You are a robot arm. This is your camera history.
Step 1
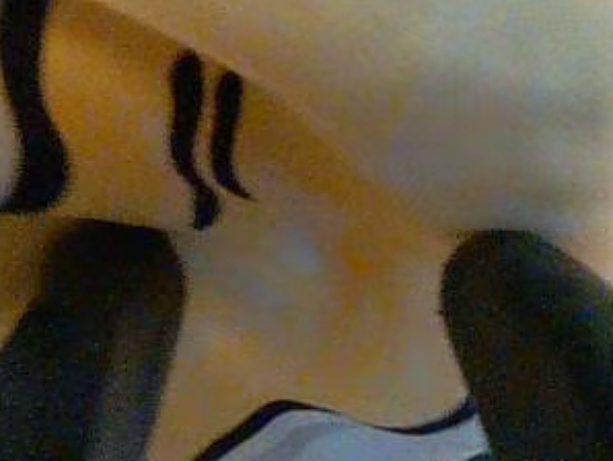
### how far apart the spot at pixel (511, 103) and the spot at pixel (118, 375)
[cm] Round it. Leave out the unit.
5

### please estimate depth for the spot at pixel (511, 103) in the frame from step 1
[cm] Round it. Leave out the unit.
8

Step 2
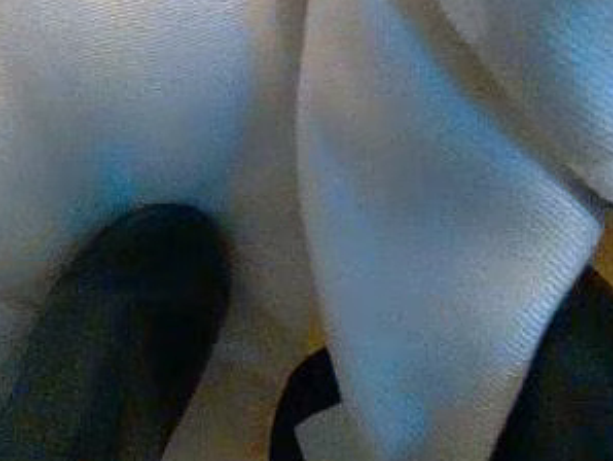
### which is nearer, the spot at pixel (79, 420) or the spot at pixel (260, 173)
spot at pixel (79, 420)

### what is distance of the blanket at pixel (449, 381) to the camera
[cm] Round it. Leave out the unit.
7

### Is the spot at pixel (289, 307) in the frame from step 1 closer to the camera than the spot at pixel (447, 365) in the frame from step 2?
no

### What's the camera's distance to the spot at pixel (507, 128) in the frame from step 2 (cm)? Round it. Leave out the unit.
6

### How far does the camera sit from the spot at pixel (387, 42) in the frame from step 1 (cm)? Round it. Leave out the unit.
7

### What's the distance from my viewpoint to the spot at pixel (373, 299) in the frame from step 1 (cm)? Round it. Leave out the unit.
12

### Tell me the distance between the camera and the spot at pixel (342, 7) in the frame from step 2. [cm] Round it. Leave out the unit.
7

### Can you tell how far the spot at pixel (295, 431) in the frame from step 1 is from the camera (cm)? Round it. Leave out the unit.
14

